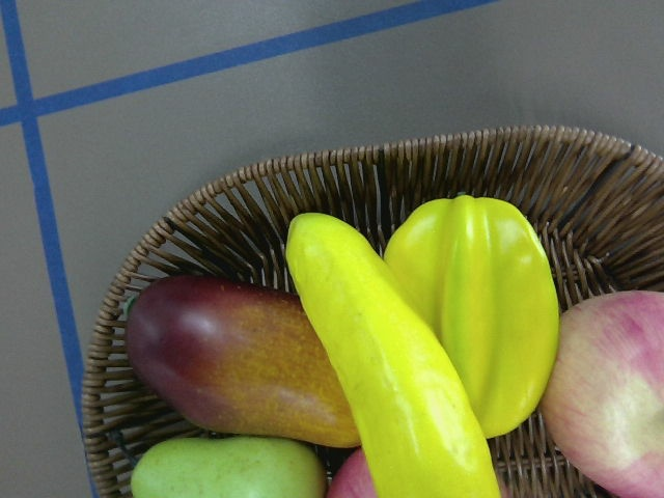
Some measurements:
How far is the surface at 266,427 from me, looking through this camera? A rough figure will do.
Around 20 cm.
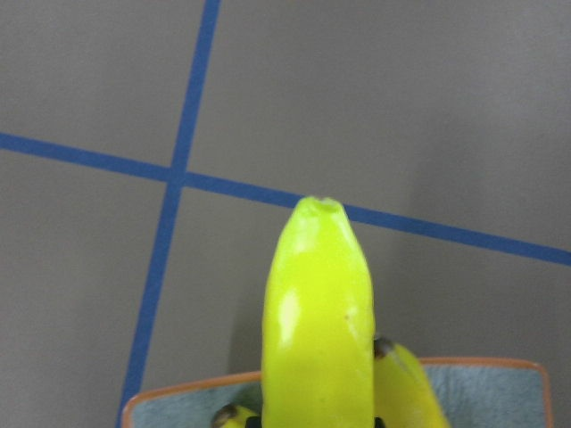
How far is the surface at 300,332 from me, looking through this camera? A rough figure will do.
Around 12 cm.
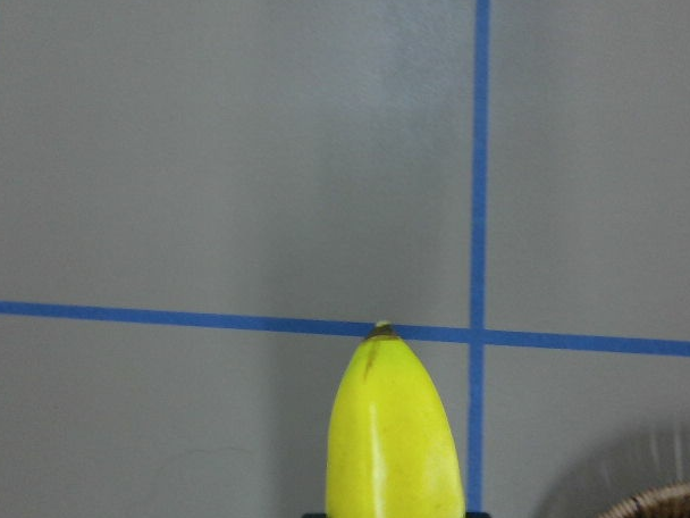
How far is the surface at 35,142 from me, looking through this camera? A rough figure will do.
Around 42 cm.
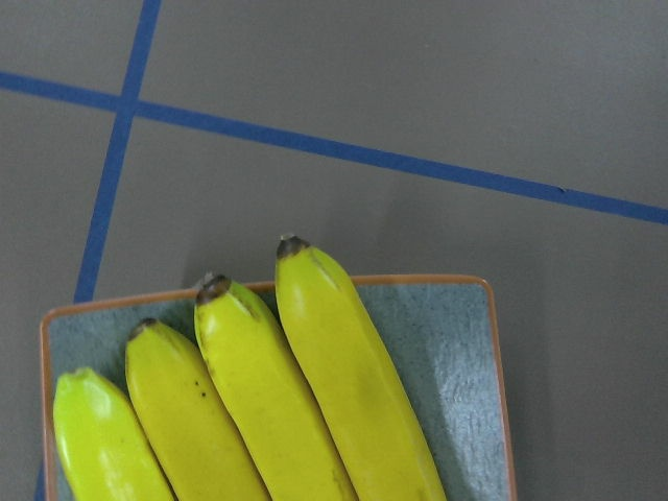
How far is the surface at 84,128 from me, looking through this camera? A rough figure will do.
Around 29 cm.
